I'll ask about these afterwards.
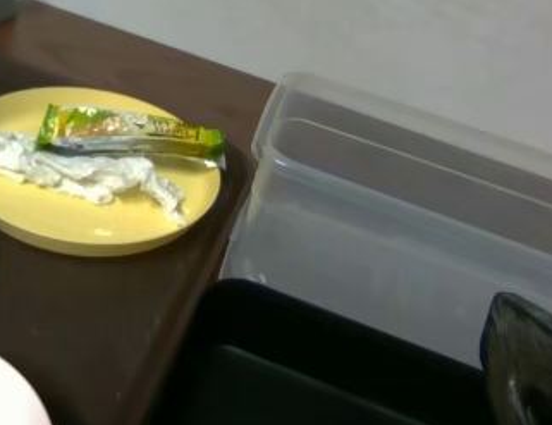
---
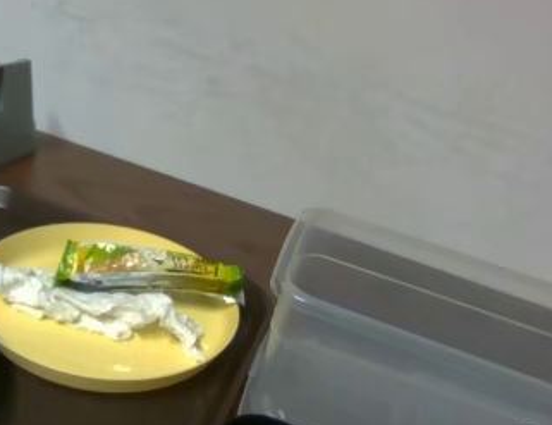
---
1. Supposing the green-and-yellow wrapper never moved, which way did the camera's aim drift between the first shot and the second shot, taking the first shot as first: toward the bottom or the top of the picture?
the top
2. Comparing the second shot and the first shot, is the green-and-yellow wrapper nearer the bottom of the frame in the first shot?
no
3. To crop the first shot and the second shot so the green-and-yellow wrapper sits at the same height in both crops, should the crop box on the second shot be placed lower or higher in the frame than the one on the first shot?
lower
